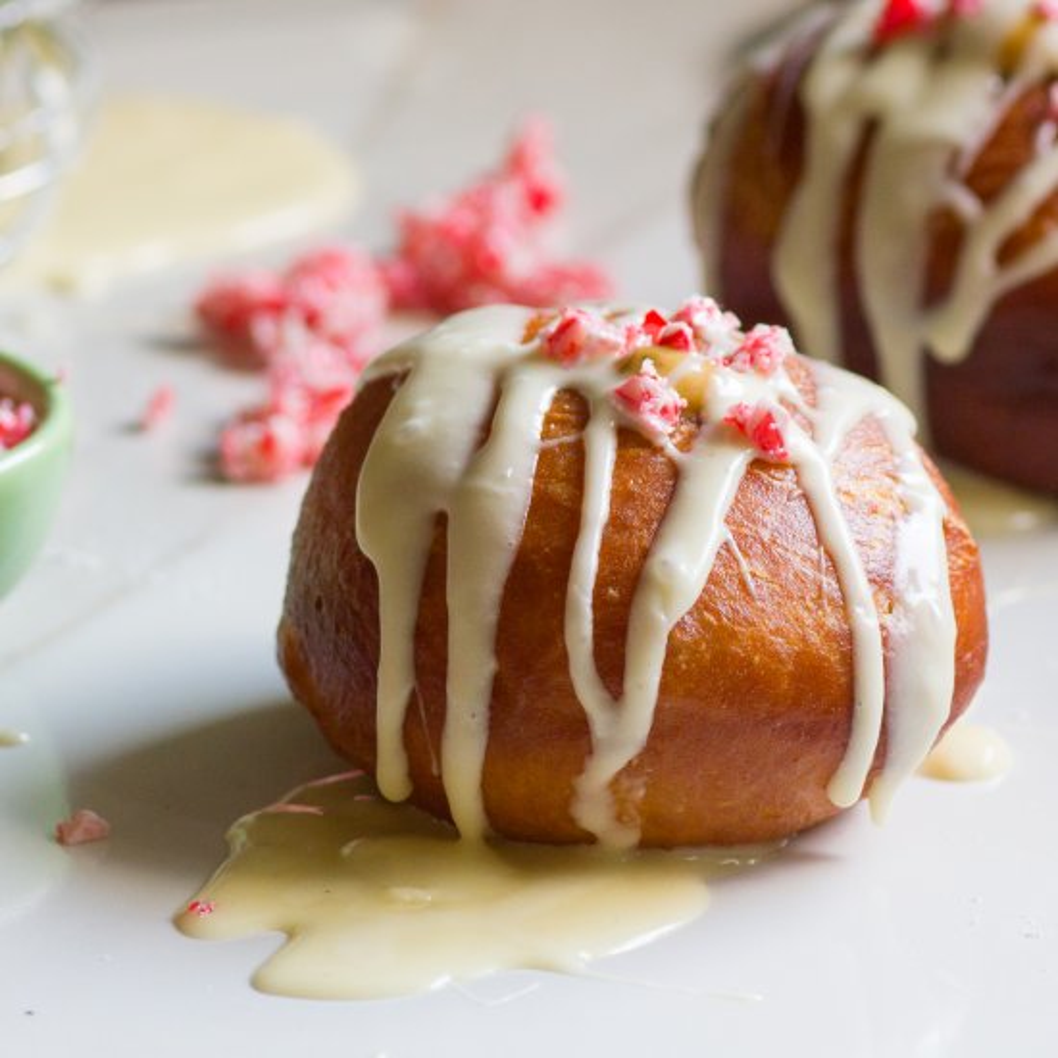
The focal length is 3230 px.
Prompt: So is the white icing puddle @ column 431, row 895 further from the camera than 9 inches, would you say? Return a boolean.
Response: True

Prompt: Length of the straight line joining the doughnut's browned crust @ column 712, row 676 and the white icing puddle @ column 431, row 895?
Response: Around 4 centimetres.

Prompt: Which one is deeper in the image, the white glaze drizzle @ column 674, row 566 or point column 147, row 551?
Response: Point column 147, row 551.

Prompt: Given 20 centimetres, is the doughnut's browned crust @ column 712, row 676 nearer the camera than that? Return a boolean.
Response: False

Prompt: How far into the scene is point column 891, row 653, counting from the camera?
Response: Around 36 centimetres.

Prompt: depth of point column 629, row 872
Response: Around 36 centimetres.

